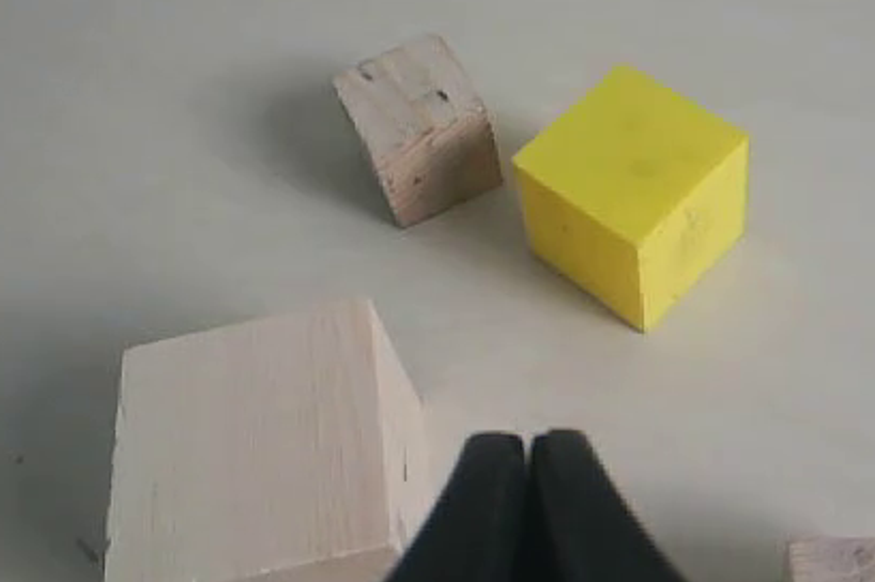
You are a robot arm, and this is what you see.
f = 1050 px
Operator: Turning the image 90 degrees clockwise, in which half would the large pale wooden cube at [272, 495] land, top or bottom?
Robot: top
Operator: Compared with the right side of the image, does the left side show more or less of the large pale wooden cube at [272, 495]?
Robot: more
